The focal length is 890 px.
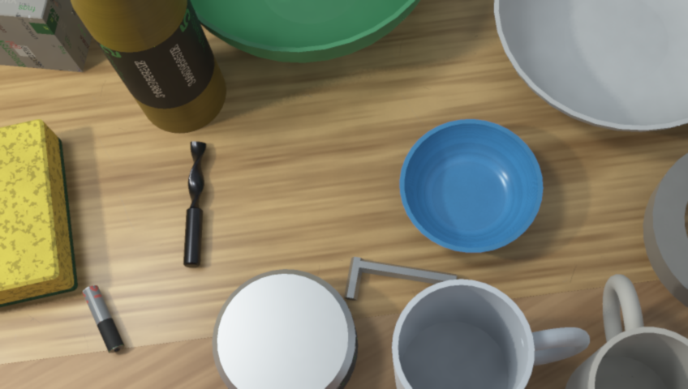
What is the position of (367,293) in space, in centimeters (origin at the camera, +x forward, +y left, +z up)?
(56.0, -1.5, -6.3)

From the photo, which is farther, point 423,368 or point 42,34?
point 42,34

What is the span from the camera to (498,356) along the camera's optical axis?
0.538 meters

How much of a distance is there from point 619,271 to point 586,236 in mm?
30

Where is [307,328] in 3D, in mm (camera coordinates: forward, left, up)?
(520, 21, -79)

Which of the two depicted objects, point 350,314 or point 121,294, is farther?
point 121,294

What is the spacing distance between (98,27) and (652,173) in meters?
0.353

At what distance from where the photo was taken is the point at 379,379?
21.34 inches

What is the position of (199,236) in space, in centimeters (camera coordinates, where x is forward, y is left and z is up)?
(57.1, 9.3, -2.7)

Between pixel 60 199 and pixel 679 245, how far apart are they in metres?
0.389

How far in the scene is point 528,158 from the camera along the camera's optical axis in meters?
0.556

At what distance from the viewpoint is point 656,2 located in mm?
609

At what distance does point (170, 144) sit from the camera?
1.981 ft

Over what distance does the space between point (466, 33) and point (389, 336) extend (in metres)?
0.218

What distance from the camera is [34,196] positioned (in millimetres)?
559

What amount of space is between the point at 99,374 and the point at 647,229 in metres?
0.353

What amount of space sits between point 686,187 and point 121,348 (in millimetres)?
364

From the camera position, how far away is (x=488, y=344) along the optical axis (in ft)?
1.773

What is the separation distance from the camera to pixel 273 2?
631 mm

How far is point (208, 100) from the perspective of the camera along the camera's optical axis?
585mm

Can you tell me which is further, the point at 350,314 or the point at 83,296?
the point at 83,296
